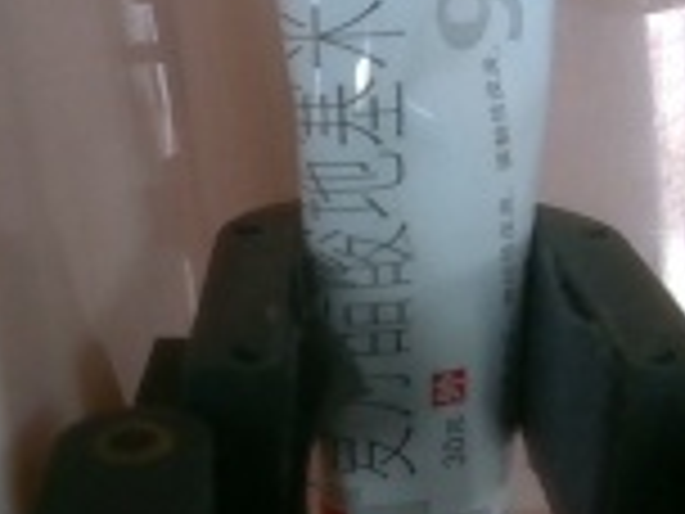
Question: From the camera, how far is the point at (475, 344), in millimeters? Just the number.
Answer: 84

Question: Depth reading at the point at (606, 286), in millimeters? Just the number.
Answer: 81

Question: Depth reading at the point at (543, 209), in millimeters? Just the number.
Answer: 92

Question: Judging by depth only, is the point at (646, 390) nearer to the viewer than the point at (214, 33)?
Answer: Yes

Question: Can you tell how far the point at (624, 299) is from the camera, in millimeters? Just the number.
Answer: 79

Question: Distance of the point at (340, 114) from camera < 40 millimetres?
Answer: No

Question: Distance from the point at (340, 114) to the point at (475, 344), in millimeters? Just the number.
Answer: 23

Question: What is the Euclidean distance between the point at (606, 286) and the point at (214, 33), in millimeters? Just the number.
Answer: 118

